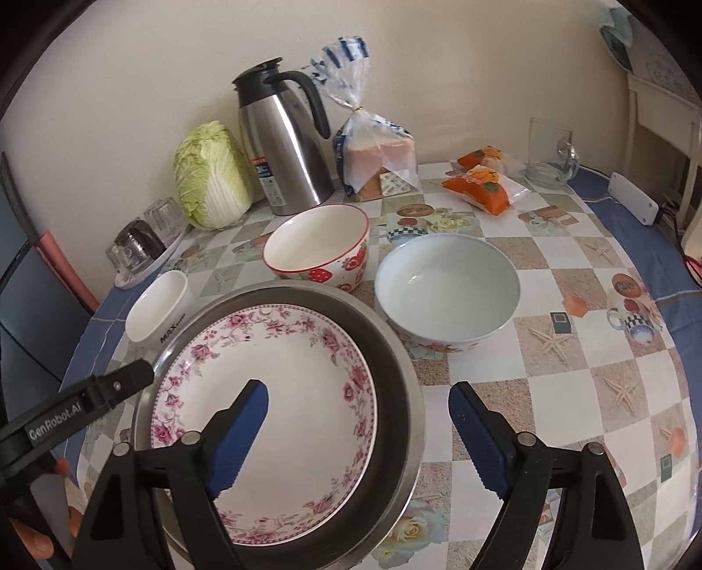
Prompt: Camera-wise, the pale round bowl located at (x=448, y=290) or the large steel basin located at (x=395, y=360), which is closer?
Response: The large steel basin

Prompt: which one is more distant the pink-flowered plate located at (x=281, y=386) or the bread bag located at (x=377, y=154)
Response: The bread bag

Prompt: How far does the camera sit from the white square bowl located at (x=158, y=311)?
Response: 315 mm

Prompt: Pick the nearer of pixel (x=449, y=356) and pixel (x=449, y=165).
Response: Pixel (x=449, y=356)

Prompt: What's the range from the camera to pixel (x=228, y=382)?
Response: 213 mm

